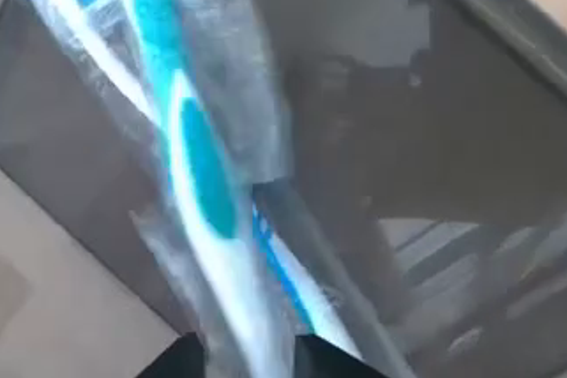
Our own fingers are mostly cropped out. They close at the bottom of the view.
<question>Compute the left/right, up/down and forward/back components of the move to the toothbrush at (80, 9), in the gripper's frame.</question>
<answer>3.8 cm to the left / 6.6 cm up / 4.5 cm forward</answer>
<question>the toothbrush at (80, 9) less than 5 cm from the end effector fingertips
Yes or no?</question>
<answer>no</answer>
